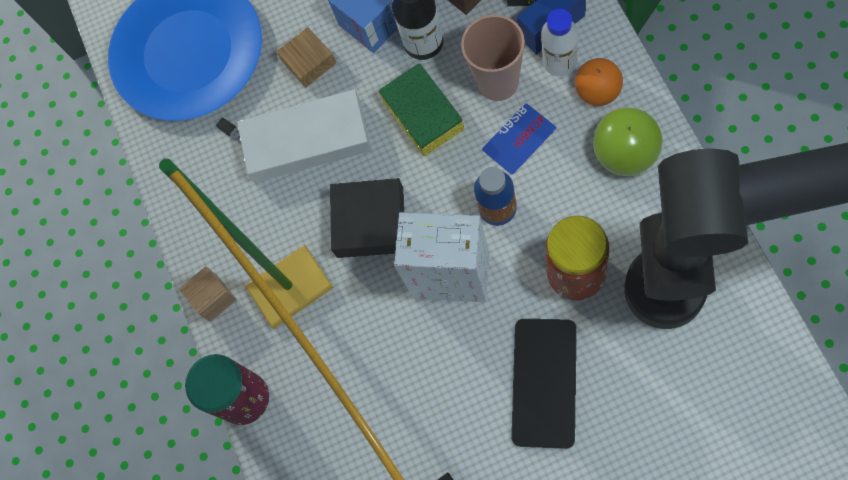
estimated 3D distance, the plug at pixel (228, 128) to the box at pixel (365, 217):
0.24 metres.
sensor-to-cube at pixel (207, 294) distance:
1.28 metres.
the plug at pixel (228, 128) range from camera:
1.39 metres.
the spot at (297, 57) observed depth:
1.38 metres.
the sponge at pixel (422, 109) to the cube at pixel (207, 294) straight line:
0.36 metres.
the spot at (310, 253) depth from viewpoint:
1.32 metres.
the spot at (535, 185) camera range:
1.32 metres.
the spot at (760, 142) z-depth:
2.27 metres.
